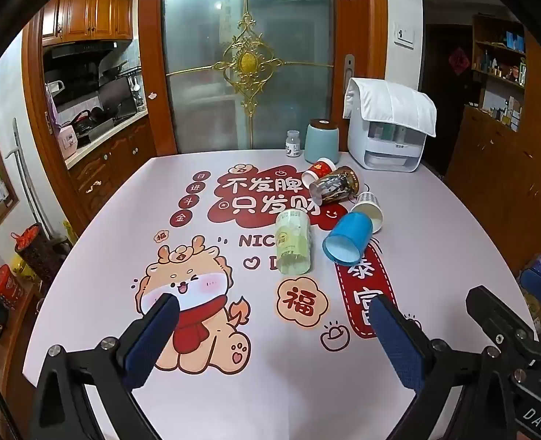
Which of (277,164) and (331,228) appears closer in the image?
(331,228)

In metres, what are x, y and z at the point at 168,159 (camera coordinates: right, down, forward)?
(-0.396, -0.238, 0.787)

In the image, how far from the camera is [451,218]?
498mm

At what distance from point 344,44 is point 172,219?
788mm

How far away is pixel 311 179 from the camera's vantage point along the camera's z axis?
1.836 feet

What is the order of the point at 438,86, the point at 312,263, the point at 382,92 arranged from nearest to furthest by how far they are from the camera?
the point at 312,263
the point at 382,92
the point at 438,86

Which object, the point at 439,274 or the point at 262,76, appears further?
the point at 262,76

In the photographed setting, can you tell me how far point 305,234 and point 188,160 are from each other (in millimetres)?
582

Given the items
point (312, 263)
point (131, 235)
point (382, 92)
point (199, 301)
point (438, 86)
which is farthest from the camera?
point (438, 86)

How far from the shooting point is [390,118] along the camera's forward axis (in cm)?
54.5

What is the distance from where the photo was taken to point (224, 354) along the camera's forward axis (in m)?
0.266

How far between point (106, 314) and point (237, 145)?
74.9cm

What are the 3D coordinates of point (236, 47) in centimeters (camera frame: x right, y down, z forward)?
(-11.9, -60.1, 60.3)

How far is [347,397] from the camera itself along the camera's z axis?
0.693 ft

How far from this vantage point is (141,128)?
179.8 cm

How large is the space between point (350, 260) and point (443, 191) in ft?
1.816

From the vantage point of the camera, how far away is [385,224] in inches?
18.74

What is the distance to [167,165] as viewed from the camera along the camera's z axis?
745 millimetres

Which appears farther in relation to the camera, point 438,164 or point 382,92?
point 438,164

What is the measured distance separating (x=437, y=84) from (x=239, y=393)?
12.021 feet

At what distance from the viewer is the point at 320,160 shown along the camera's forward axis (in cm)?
58.9

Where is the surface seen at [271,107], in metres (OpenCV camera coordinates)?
(0.002, -0.418, 0.766)

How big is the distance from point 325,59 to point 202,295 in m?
0.822
